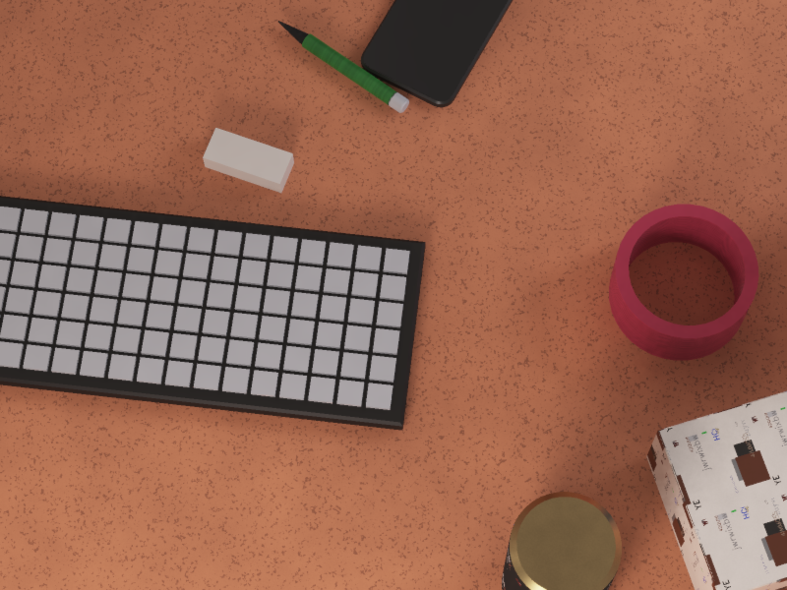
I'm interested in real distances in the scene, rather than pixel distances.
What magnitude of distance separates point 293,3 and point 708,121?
1.001ft

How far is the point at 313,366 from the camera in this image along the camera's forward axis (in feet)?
4.320

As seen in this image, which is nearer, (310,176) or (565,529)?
(565,529)

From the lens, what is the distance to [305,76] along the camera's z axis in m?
1.405

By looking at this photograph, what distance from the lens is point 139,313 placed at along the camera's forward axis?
1.330 meters

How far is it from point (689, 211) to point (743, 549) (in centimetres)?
23.1

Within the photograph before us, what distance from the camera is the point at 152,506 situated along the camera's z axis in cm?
130.4

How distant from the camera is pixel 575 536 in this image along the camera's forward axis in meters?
1.170

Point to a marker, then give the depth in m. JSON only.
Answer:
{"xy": [348, 69], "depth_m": 1.395}

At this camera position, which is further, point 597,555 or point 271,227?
point 271,227

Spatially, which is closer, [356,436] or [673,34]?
[356,436]

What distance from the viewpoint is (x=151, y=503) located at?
130.5cm

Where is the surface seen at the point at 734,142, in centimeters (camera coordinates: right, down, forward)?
(23.6, -10.6, 138.5)

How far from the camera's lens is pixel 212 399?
4.307ft

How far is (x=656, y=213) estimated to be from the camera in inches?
51.82

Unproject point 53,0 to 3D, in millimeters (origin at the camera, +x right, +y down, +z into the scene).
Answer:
(-243, -210, 1427)

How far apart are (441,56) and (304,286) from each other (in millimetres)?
197

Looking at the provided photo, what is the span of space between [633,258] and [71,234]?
0.379 meters
